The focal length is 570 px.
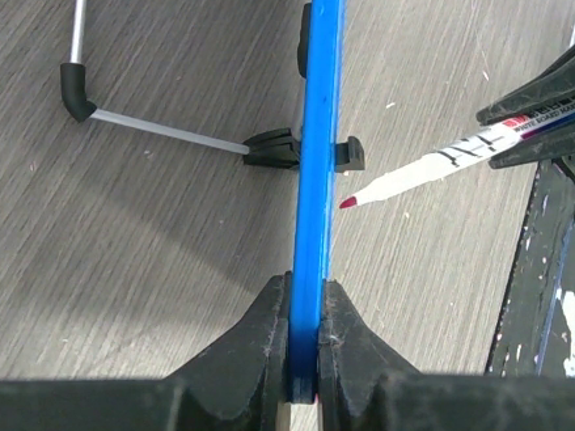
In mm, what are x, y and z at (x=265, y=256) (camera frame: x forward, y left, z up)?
(321, 12, -23)

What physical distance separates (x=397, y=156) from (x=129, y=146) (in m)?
0.19

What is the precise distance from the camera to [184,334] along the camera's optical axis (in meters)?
0.29

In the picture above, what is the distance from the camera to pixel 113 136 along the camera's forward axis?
0.28 metres

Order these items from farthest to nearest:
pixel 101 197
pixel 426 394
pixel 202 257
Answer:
pixel 202 257 > pixel 101 197 > pixel 426 394

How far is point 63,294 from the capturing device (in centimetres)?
25.5

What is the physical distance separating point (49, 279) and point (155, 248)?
51 mm

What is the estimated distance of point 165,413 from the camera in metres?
0.03

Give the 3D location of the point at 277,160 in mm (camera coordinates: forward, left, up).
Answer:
(325, 6, 31)

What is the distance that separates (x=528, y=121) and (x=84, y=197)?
19.4 cm

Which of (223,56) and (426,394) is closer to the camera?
(426,394)

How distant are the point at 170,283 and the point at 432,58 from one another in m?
0.27

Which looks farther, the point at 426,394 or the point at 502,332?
the point at 502,332

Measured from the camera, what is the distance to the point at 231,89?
0.32 meters

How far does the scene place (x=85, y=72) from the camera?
27.1 centimetres

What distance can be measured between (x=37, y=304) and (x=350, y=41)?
251 millimetres

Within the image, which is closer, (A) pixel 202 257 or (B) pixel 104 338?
(B) pixel 104 338

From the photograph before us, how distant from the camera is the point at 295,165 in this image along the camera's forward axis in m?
0.33

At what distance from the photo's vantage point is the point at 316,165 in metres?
0.12

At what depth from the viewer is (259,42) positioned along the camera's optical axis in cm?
33.3

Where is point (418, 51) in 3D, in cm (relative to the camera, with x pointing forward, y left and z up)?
(41.8, -9.8, 12.2)

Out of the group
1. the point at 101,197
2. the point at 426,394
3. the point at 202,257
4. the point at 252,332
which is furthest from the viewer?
the point at 202,257

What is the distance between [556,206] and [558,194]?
0.01m
